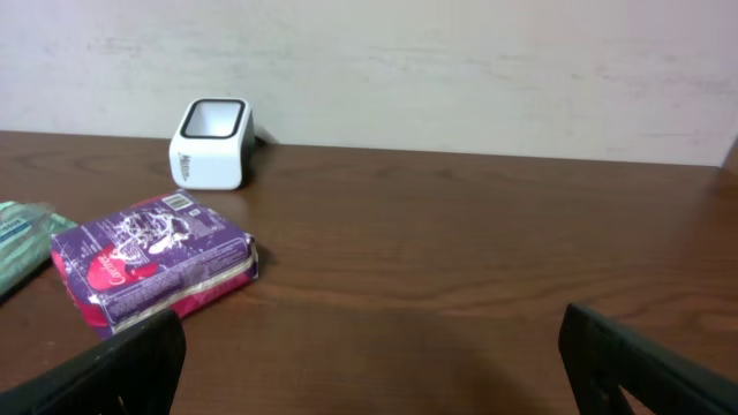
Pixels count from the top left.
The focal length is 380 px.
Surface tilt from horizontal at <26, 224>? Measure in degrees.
23

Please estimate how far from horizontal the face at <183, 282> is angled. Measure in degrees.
88

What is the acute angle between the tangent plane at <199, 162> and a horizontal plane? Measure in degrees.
87

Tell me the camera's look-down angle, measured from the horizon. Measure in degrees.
31

